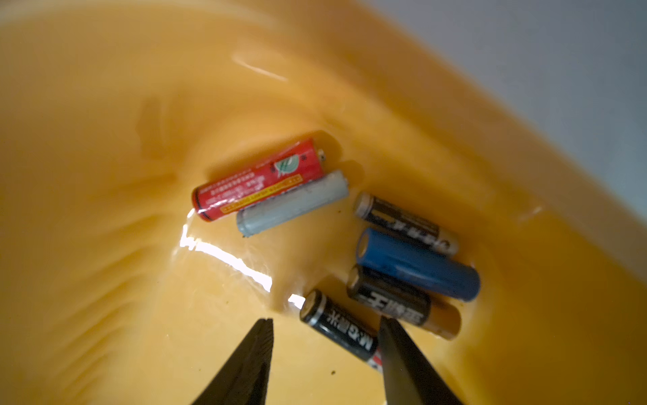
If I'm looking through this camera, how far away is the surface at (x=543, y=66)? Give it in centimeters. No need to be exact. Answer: 8cm
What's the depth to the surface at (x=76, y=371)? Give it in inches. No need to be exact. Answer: 4in
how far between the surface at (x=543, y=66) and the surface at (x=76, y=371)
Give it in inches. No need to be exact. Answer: 9in
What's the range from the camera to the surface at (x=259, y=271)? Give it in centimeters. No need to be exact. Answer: 10cm
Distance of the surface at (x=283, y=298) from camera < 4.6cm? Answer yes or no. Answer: no
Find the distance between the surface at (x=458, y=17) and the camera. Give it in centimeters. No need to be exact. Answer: 8cm
